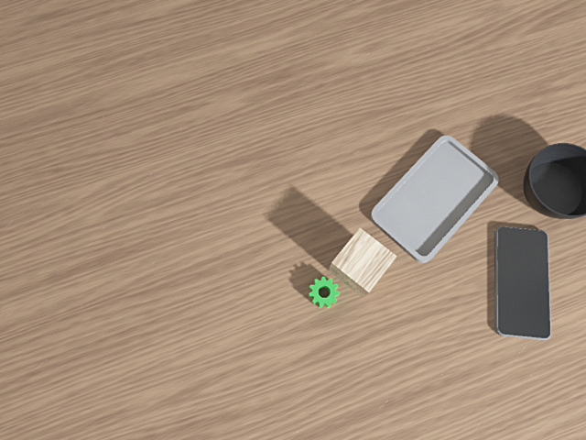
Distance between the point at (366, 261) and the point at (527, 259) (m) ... 0.22
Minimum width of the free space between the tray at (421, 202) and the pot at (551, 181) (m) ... 0.03
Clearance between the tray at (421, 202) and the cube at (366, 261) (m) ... 0.03
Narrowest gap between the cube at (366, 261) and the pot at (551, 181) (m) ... 0.20
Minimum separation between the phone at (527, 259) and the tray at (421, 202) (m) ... 0.04
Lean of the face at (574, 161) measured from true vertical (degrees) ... 18
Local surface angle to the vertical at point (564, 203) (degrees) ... 90
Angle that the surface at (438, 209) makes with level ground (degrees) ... 0
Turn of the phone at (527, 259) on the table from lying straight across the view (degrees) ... 84
